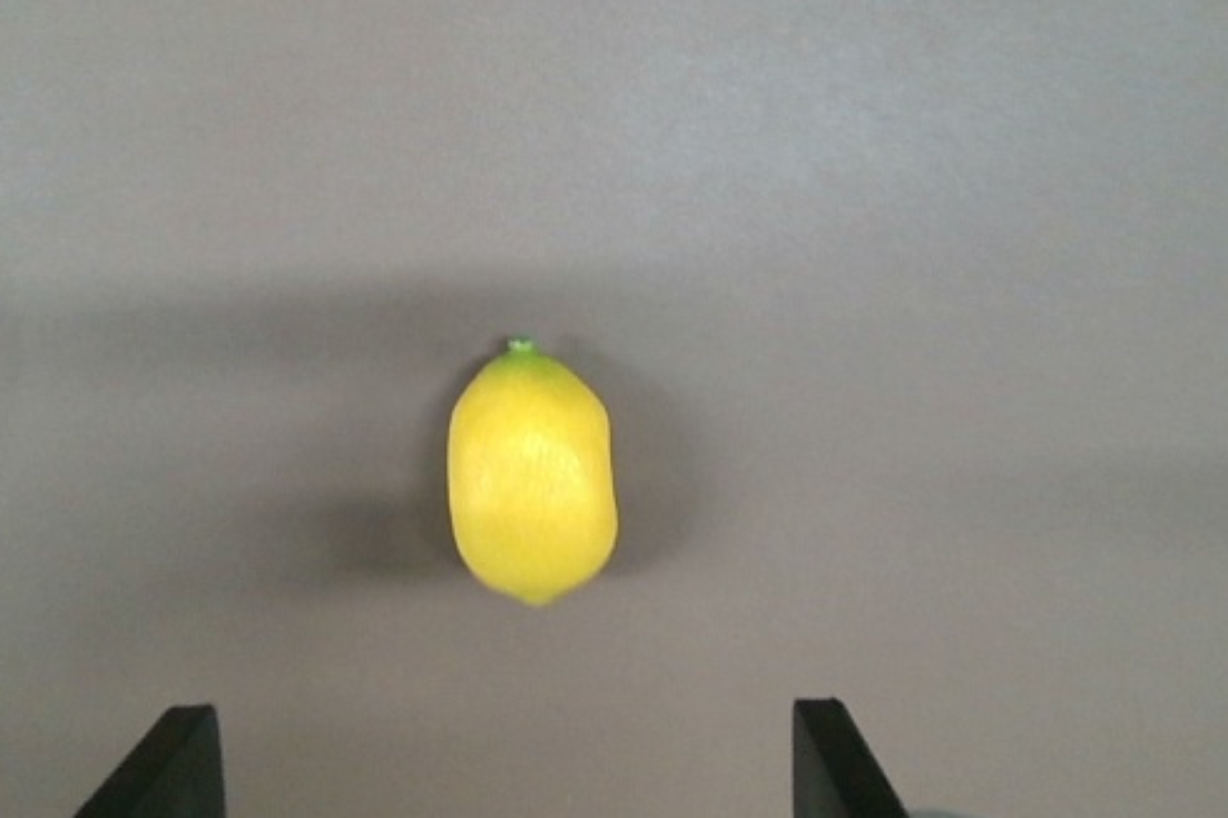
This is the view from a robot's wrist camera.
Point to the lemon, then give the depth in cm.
<531, 478>, 30.5 cm
